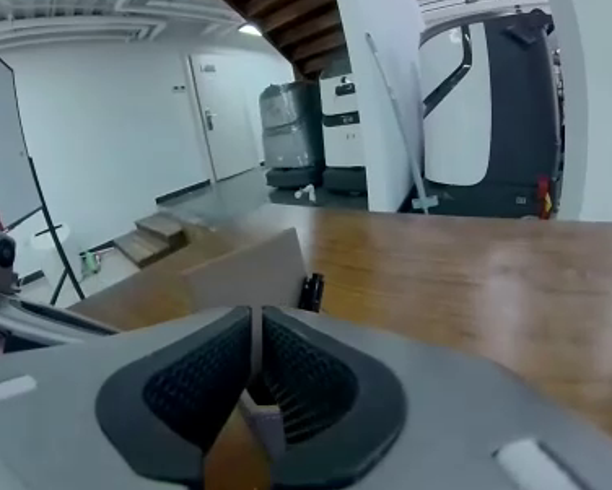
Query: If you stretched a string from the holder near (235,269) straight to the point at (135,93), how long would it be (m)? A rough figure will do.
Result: Around 3.1 m
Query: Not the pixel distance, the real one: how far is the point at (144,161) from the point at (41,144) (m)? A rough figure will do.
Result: Around 1.2 m
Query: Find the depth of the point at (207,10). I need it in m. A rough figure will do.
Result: Around 1.7 m
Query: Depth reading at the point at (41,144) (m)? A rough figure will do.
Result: Around 1.4 m
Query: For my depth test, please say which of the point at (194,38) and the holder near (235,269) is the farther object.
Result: The point at (194,38)
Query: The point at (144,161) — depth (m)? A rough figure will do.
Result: Around 2.3 m
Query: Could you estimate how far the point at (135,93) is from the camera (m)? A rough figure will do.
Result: Around 2.0 m
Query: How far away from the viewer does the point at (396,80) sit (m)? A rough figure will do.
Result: Around 1.1 m
